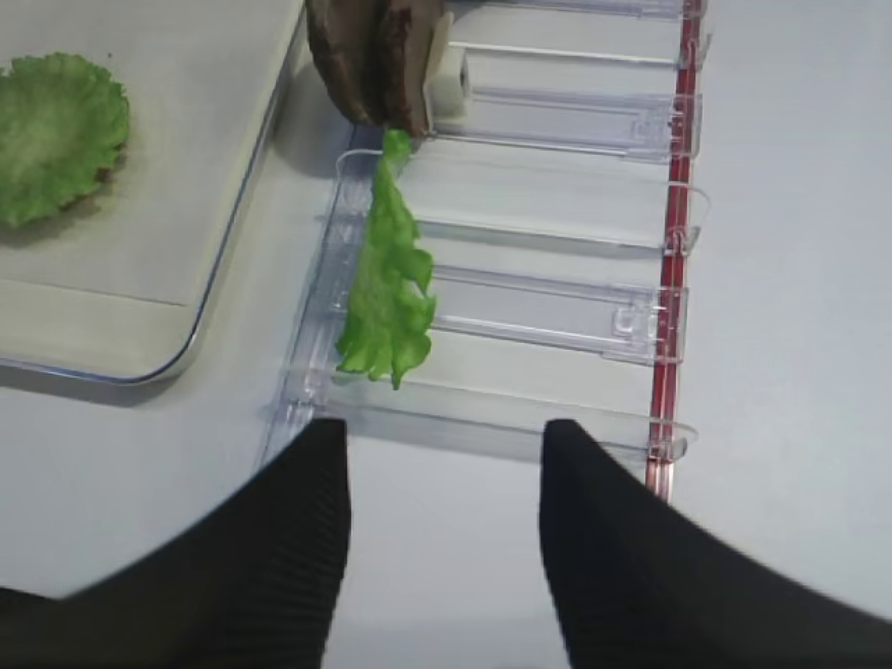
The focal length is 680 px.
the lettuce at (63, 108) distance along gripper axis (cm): 29.9
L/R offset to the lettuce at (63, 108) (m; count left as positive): 0.215
